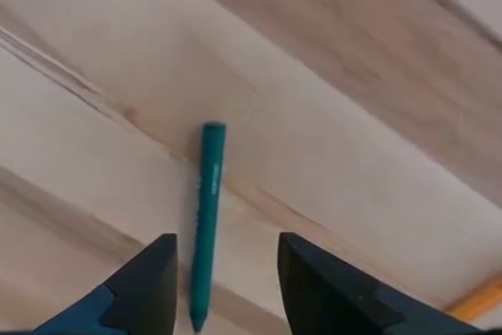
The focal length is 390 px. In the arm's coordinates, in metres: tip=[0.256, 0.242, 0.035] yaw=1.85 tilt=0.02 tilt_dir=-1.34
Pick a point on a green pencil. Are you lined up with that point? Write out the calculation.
Green pencil: pixel (207, 223)
Where the gripper would land: (225, 194)
Error right in the picture ~ -0.006 m
Error up in the picture ~ -0.011 m
Picture right, in the arm's axes = (cos(yaw), sin(yaw)) = (cos(1.85), sin(1.85)) = (-0.276, 0.961)
Picture up, in the arm's axes = (-sin(yaw), cos(yaw)) = (-0.961, -0.276)
Move = error right * picture right + error up * picture up = -0.006 * (-0.276, 0.961) + (-0.011) * (-0.961, -0.276) = (0.012, -0.003) m
Target = tip + move = (0.256, 0.242) + (0.012, -0.003) = (0.268, 0.239) m
Length of the move = sqrt(0.012**2 + (-0.003)**2) = 0.012 m
Lined up (within 0.02 m)? 0.012 < 0.02, so yes
